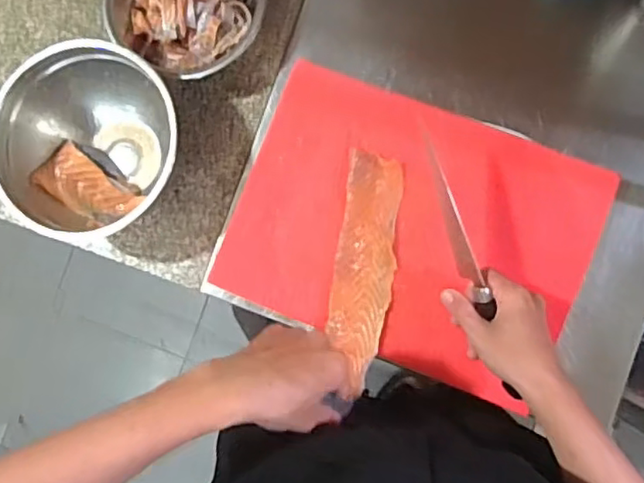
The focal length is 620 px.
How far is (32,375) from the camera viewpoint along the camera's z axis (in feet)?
5.848

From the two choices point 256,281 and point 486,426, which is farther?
point 256,281

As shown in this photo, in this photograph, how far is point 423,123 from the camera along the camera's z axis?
693 millimetres

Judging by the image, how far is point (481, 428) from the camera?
2.004ft

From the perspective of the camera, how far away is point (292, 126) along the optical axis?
71.1 centimetres

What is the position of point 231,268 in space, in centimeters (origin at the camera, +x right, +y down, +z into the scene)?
(-10.5, 3.2, 71.4)

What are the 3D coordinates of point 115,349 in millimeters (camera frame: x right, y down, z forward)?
(-579, 303, 1739)

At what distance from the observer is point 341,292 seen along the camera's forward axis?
0.685m

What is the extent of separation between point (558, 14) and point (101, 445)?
2.413 ft

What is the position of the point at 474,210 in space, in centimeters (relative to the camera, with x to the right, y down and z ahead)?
(16.8, -3.4, 68.1)

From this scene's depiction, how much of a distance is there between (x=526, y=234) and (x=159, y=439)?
435 millimetres

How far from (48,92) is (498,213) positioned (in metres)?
0.532

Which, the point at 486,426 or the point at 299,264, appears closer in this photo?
the point at 486,426

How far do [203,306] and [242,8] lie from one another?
1.078 meters

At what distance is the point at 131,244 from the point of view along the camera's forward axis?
0.760 metres

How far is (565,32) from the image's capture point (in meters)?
0.812

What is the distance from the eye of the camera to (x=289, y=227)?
2.307ft

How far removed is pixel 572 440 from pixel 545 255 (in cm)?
21.5

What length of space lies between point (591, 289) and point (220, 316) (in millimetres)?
1141

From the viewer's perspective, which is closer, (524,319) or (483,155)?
(524,319)

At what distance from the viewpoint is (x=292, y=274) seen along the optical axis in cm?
69.9
